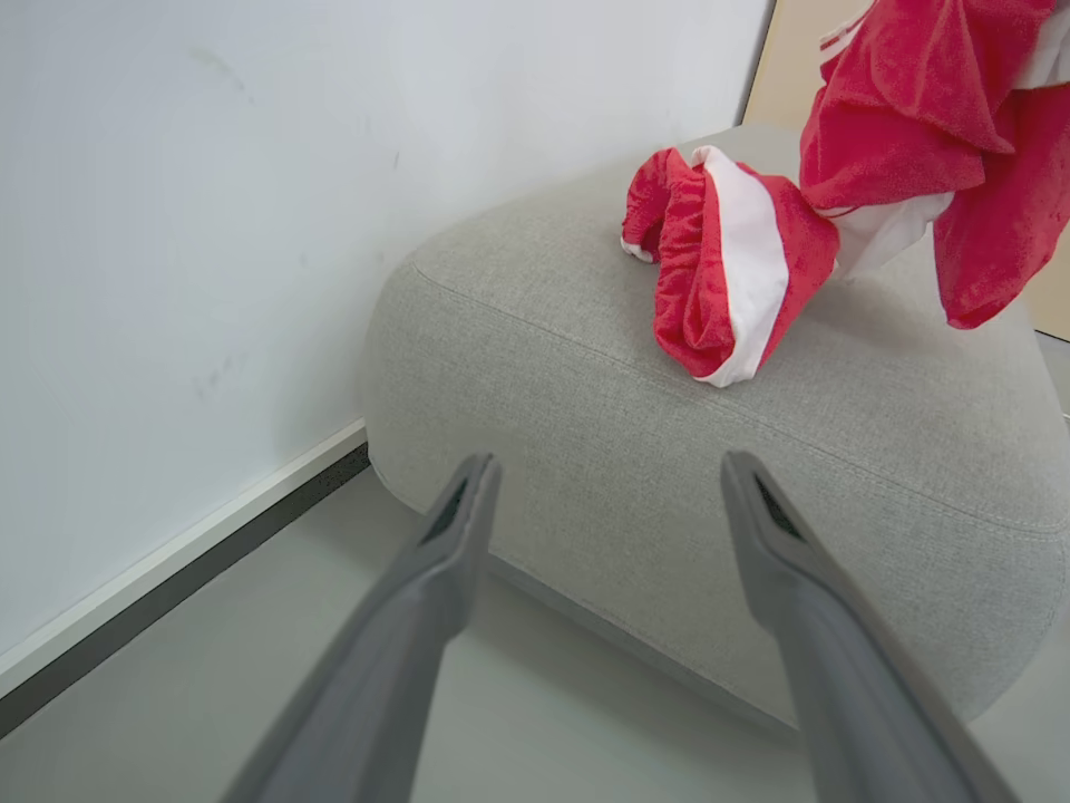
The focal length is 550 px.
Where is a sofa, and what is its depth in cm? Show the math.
Location: (608, 425)
Edge pixels: (430, 239), (1063, 611)
Apparent size = √((1063 - 430)² + (611 - 239)²) = 734 px
True size ≈ 51.4 cm
Distance = focal length × true size / apparent size = 550 × 51.4 / 734 = 38.5 cm
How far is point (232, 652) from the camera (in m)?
0.487
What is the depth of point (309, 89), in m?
0.429
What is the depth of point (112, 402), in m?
0.391
